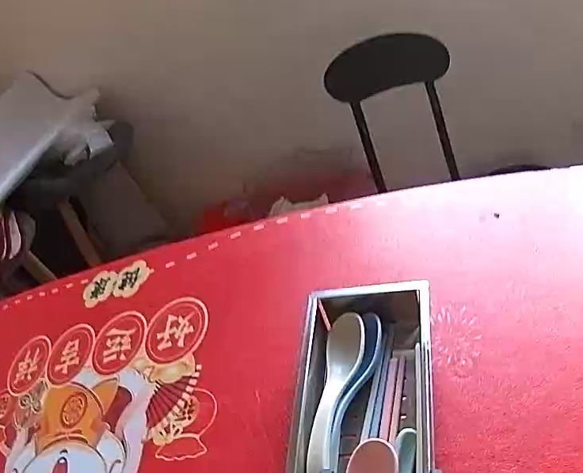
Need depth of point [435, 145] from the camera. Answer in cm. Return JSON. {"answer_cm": 127.3}
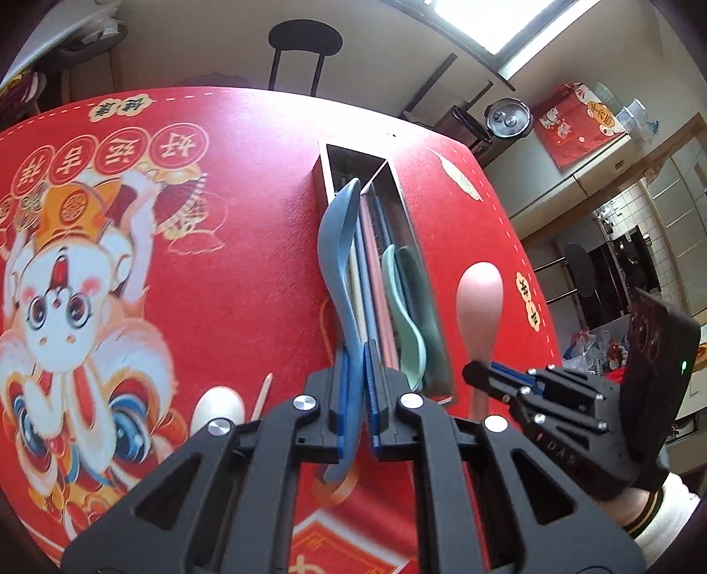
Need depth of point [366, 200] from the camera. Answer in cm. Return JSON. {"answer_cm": 31.6}
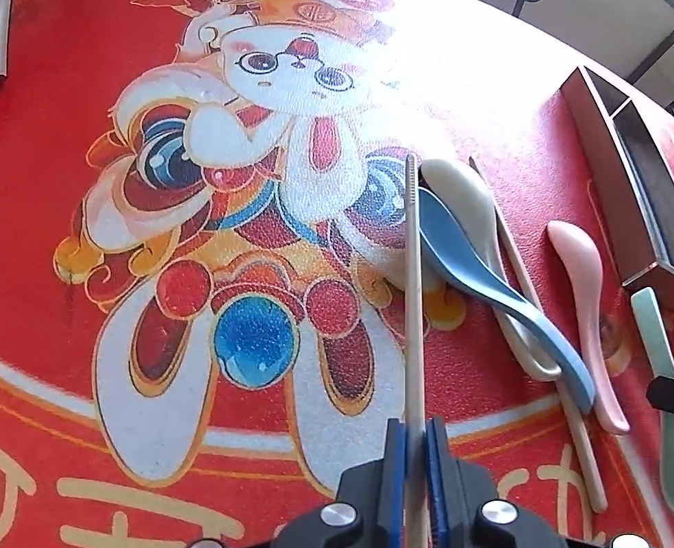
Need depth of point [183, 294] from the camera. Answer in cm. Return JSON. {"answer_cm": 17.1}
